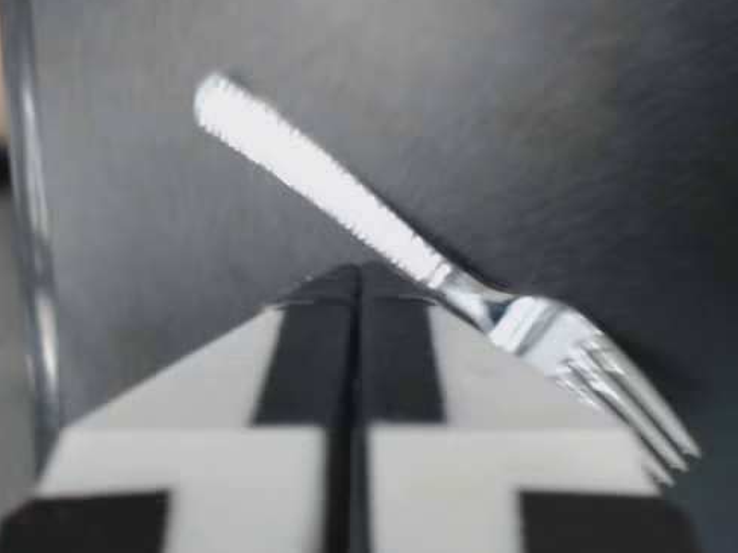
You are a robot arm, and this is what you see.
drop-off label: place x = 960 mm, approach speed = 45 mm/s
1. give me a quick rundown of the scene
A silver fork lies diagonally on a dark grey surface, tines toward the lower right. The black and white gripper comes in from the bottom with its fingers together. A shiny edge runs down the left side, and the image is a bit blurry.
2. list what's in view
fork, black and white gripper, dark surface, shiny edge
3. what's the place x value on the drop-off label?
960 mm
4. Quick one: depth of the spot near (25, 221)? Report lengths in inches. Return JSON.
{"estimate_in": 14.3}
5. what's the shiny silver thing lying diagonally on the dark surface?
It's a metal fork with a textured handle.
